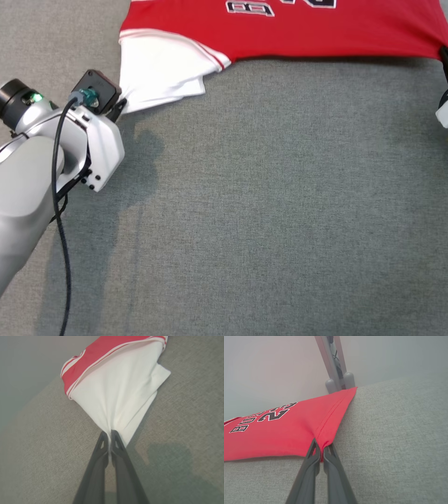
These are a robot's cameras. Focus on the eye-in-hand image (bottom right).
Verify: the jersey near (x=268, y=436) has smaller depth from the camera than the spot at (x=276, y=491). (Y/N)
N

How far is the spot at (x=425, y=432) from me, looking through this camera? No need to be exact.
0.13 metres

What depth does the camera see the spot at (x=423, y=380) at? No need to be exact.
0.19 metres

